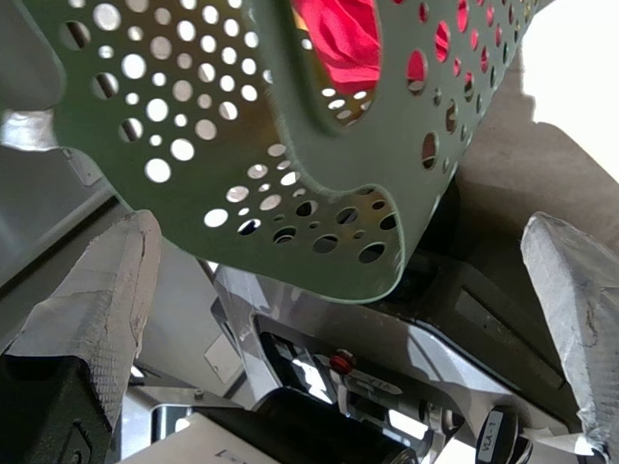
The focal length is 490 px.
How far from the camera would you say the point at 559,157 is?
53.2cm

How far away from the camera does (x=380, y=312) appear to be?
0.430 meters

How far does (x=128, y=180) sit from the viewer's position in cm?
40.4

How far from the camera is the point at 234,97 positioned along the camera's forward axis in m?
0.443

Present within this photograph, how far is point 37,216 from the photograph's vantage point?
3.141 ft

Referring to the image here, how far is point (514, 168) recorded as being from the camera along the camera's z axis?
22.51 inches

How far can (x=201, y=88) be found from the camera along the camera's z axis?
427mm

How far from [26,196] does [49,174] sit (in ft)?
0.199

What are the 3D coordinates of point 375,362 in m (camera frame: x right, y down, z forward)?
(0.067, 0.134, 0.504)

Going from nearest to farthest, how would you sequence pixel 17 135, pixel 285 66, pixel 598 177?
pixel 285 66, pixel 17 135, pixel 598 177

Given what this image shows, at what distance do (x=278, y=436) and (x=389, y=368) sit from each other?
0.427 feet

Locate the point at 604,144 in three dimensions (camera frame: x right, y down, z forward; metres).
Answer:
(0.295, -0.088, 0.497)

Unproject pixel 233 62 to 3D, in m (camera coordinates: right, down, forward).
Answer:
(-0.067, -0.148, 0.436)

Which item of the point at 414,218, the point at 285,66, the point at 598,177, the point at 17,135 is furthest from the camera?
the point at 598,177

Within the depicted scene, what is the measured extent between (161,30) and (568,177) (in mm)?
436

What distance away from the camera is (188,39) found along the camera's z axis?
1.346ft

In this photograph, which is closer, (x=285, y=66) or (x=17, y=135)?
(x=285, y=66)

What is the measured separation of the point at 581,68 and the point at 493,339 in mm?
269

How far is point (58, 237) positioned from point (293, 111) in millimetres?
992

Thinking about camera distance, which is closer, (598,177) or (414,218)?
(414,218)

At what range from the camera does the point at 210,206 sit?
42.1 centimetres

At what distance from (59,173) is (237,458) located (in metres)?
0.757

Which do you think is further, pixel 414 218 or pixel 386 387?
pixel 386 387
